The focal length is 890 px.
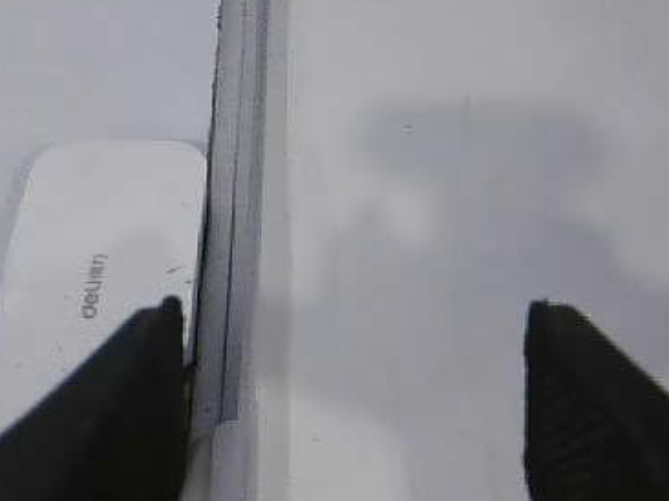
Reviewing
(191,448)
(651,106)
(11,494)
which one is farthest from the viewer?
(651,106)

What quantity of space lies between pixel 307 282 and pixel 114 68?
127 mm

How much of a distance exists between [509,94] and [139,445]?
31.2 cm

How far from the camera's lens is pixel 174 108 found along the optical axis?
14.39 inches

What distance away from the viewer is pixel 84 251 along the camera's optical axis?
11.61 inches

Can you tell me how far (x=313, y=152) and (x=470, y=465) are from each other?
0.454 feet

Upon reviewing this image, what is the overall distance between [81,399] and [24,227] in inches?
8.71

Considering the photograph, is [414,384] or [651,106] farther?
[651,106]

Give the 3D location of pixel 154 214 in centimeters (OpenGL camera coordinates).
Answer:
(-6.1, 1.2, -30.4)

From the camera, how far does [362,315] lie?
330 mm

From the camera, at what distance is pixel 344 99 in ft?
1.25

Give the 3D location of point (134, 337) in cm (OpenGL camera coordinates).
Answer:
(-2.3, -1.0, -10.8)

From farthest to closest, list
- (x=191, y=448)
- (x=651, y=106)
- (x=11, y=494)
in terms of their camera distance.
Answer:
(x=651, y=106)
(x=191, y=448)
(x=11, y=494)

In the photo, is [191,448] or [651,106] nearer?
[191,448]

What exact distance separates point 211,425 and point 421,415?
0.07 metres

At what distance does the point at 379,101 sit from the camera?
380 mm

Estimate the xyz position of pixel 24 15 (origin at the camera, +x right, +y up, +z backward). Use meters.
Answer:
(-0.135, 0.103, -0.390)

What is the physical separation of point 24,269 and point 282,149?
0.12 metres

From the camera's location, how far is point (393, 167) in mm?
363

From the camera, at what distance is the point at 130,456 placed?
0.318 feet

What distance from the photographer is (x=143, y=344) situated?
0.347ft

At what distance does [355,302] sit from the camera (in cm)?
33.2
